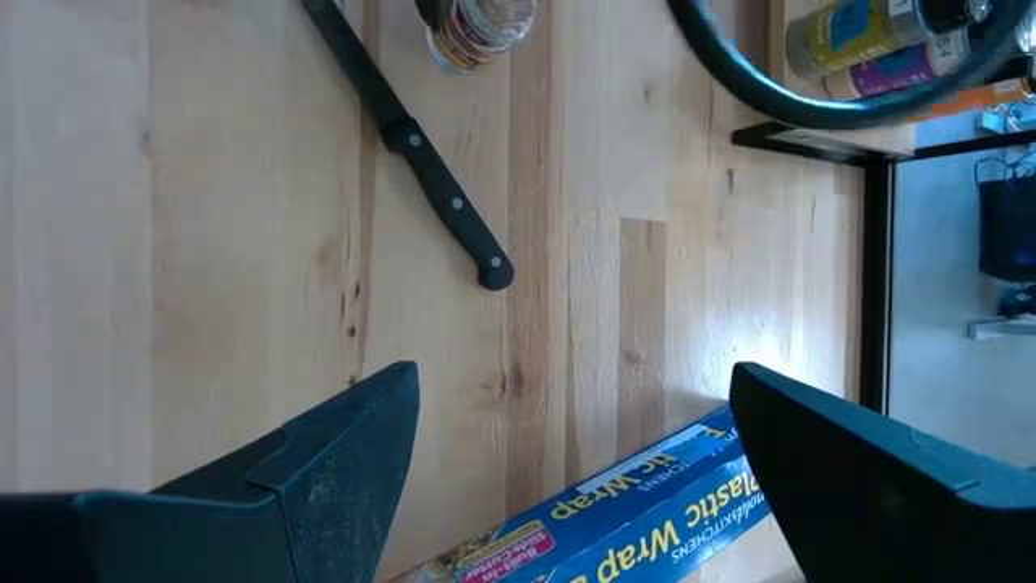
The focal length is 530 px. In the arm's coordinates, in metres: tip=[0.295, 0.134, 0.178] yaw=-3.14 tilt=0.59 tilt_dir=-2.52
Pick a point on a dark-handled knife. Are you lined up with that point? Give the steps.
Dark-handled knife: at (405, 138)
Where the gripper would land: (373, 318)
Gap right in the image ≈ 0.013 m
Gap up in the image ≈ 0.093 m
Image right, in the arm's axes = (cos(yaw), sin(yaw)) = (cos(-3.14), sin(-3.14)) = (-1.000, -0.002)
Image up, in the arm's axes = (-sin(yaw), cos(yaw)) = (0.002, -1.000)
Move = gap right × image right + gap up × image up = 0.013 × (-1.000, -0.002) + 0.093 × (0.002, -1.000) = (-0.013, -0.093) m
Goal = tip + move = (0.295, 0.134) + (-0.013, -0.093) = (0.282, 0.041) m
Distance to move = √((-0.013)² + (-0.093)²) = 0.094 m
Lined up (within 0.02 m)? 0.094 ≥ 0.02, so no
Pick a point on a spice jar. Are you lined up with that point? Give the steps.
Spice jar: at (488, 25)
Where the gripper would land: (373, 318)
Gap right in the image ≈ 0.037 m
Gap up in the image ≈ 0.136 m
Image right, in the arm's axes = (cos(yaw), sin(yaw)) = (cos(-3.14), sin(-3.14)) = (-1.000, -0.002)
Image up, in the arm's axes = (-sin(yaw), cos(yaw)) = (0.002, -1.000)
Move = gap right × image right + gap up × image up = 0.037 × (-1.000, -0.002) + 0.136 × (0.002, -1.000) = (-0.037, -0.136) m
Goal = tip + move = (0.295, 0.134) + (-0.037, -0.136) = (0.258, -0.002) m
Distance to move = √((-0.037)² + (-0.136)²) = 0.141 m
Lined up (within 0.02 m)? 0.141 ≥ 0.02, so no
